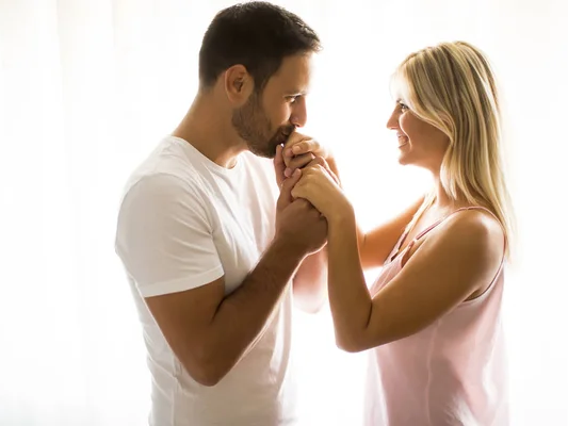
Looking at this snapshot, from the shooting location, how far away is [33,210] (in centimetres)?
180

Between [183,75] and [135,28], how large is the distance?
189 millimetres

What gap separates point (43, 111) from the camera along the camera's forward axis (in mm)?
1755

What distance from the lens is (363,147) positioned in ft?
5.02

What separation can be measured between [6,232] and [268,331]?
1.02 m

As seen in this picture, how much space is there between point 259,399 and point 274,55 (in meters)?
0.68

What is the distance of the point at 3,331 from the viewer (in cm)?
189

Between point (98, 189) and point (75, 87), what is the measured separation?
0.29 m

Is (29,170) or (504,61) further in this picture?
(29,170)

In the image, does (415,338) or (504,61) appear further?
(504,61)

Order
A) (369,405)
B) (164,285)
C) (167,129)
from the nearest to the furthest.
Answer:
(164,285), (369,405), (167,129)

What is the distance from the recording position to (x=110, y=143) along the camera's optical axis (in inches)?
67.1

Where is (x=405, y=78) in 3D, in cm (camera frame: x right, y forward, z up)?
(25, 123, 27)

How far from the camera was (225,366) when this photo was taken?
1.09 m

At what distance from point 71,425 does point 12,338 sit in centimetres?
33

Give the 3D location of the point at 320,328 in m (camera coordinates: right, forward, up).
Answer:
(0.10, 1.64, -0.31)

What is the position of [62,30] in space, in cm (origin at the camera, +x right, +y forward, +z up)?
(-61, 169, 51)

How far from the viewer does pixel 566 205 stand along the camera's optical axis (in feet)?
5.01

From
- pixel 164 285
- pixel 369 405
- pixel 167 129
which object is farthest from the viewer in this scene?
pixel 167 129

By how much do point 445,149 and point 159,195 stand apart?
0.59 meters

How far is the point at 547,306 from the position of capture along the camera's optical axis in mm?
1570

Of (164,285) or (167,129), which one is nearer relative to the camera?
(164,285)

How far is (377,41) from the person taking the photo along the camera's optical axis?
151cm
